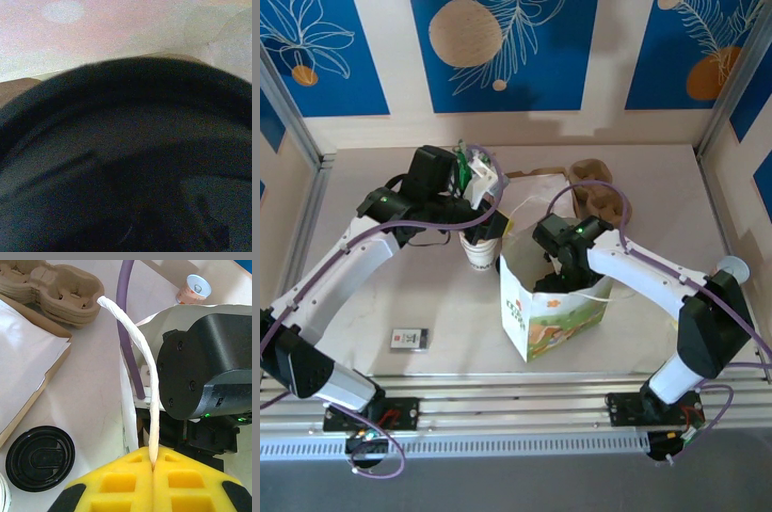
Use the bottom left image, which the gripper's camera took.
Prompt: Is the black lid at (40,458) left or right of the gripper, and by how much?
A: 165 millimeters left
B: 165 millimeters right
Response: A

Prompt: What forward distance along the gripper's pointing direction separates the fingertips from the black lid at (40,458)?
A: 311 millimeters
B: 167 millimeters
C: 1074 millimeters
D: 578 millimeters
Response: B

